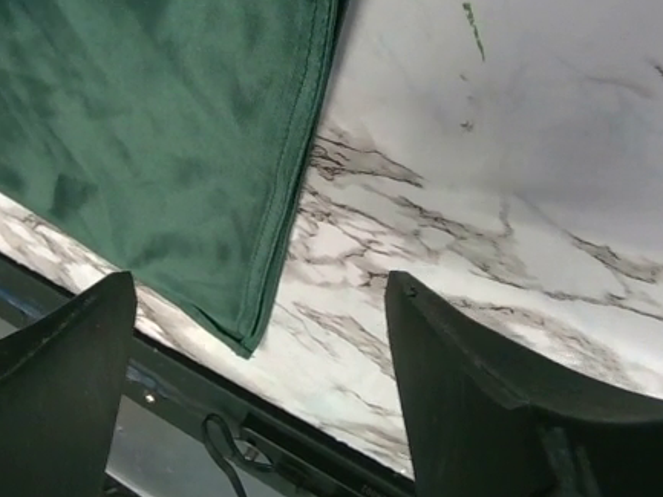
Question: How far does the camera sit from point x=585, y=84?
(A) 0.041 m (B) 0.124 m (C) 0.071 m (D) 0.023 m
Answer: B

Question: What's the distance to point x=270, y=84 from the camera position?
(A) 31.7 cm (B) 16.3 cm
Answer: B

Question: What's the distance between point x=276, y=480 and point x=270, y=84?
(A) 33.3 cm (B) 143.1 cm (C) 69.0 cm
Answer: A

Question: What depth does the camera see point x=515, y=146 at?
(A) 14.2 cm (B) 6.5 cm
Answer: A

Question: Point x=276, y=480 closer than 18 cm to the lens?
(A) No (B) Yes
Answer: A

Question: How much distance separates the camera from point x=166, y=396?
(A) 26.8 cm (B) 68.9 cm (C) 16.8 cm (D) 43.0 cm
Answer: D

